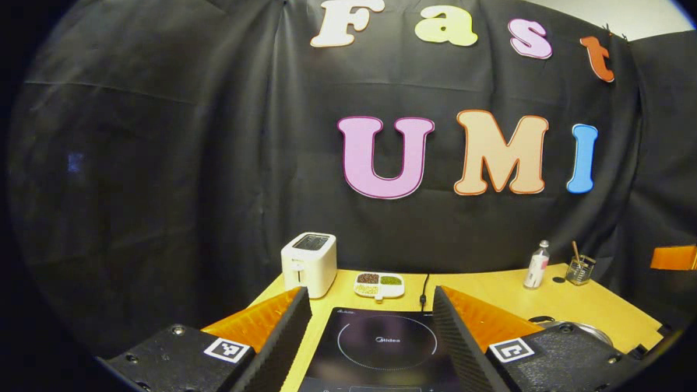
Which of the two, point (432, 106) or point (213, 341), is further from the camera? point (432, 106)
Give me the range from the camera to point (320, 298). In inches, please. 25.8 inches
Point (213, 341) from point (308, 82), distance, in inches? 35.8 inches
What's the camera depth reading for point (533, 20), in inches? 21.1 inches
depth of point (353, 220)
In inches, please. 33.2 inches
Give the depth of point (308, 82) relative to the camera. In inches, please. 31.7 inches
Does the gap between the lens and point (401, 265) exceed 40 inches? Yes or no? no
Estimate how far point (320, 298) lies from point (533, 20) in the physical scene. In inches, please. 55.4 inches
